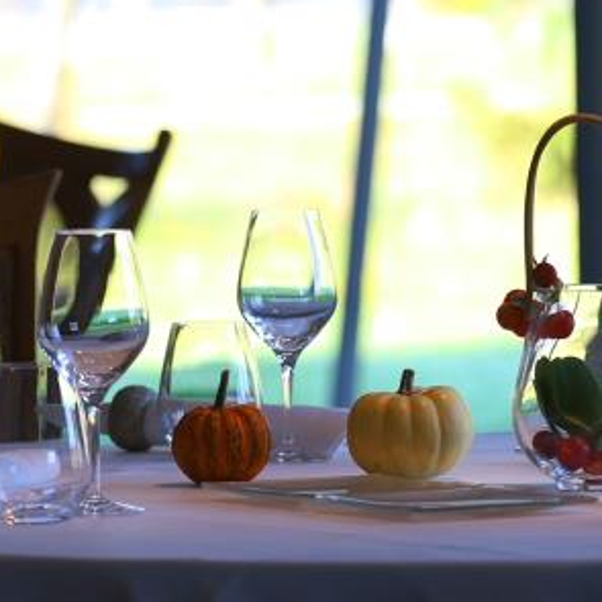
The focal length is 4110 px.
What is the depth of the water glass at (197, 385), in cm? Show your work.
Opposite edges: (170, 327), (169, 443)
Actual size ≈ 9.5 cm
Apparent size = √((170 − 169)² + (443 − 327)²) = 116 px
Depth = focal length × actual size / apparent size = 4110 × 9.5 / 116 = 336.6 cm
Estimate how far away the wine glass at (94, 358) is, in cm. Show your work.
Opposite edges: (94, 228), (94, 513)
Actual size ≈ 21.4 cm
Apparent size = 513 − 228 = 285 px
Depth = focal length × actual size / apparent size = 4110 × 21.4 / 285 = 308.6 cm
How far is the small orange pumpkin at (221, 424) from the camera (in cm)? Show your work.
Opposite edges: (257, 405), (189, 481)
Actual size ≈ 7.9 cm
Apparent size = √((257 − 189)² + (481 − 405)²) = 102 px
Depth = focal length × actual size / apparent size = 4110 × 7.9 / 102 = 318.3 cm
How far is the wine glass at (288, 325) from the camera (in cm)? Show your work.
Opposite edges: (282, 204), (293, 461)
Actual size ≈ 21.3 cm
Apparent size = √((293 − 282)² + (461 − 204)²) = 257 px
Depth = focal length × actual size / apparent size = 4110 × 21.3 / 257 = 340.6 cm
